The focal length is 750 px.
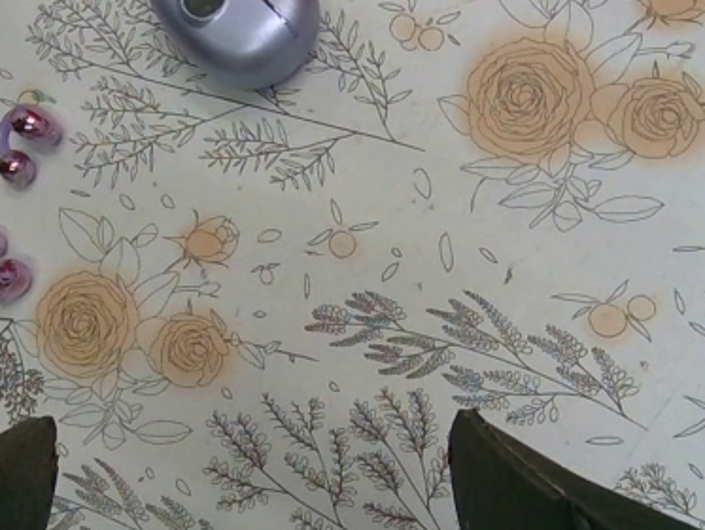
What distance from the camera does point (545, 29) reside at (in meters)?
0.263

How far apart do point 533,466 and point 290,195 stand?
16.5 centimetres

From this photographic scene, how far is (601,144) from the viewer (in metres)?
0.257

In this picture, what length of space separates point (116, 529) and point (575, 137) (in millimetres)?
207

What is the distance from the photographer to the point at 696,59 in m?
0.258

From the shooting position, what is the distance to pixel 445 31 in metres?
0.266

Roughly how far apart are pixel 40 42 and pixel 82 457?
0.514 ft

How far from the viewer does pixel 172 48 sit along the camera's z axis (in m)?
0.273

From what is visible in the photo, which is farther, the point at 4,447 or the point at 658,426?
the point at 658,426

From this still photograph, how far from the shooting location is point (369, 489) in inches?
9.72

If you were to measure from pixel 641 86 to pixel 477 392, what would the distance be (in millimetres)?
112

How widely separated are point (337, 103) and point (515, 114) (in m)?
0.059

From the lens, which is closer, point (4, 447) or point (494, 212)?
point (4, 447)

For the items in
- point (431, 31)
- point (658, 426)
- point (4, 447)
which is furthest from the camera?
point (431, 31)

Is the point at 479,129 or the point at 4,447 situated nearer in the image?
the point at 4,447

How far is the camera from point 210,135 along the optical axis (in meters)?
0.267

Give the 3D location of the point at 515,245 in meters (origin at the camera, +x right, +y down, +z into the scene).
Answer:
(0.053, -0.006, 0.254)

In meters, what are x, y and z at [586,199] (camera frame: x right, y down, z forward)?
(0.075, -0.020, 0.255)

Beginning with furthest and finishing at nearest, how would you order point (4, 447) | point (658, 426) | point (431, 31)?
point (431, 31), point (658, 426), point (4, 447)

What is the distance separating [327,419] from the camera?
25.1 centimetres

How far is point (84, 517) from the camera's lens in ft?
0.827

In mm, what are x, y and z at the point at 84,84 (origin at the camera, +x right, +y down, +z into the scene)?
(-100, -67, 274)

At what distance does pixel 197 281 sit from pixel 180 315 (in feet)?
0.045
